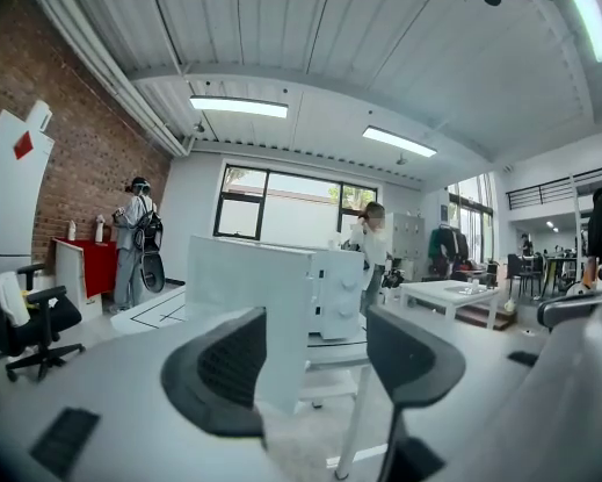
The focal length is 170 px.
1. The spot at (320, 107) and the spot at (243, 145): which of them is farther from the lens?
The spot at (243, 145)
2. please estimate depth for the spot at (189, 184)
3.13 meters
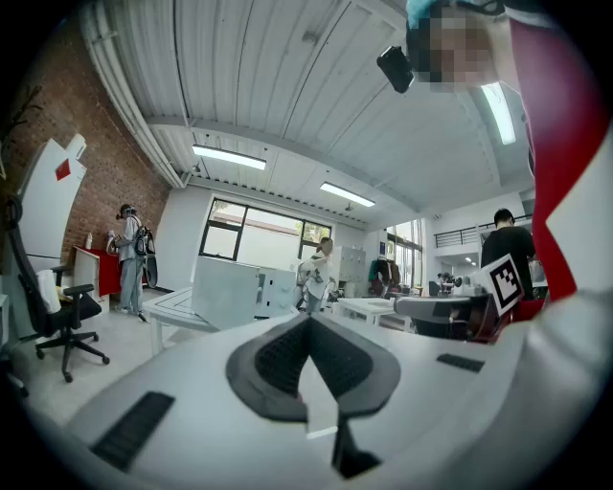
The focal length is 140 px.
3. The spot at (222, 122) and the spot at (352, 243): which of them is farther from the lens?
The spot at (352, 243)
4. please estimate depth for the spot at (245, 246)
3.56 meters
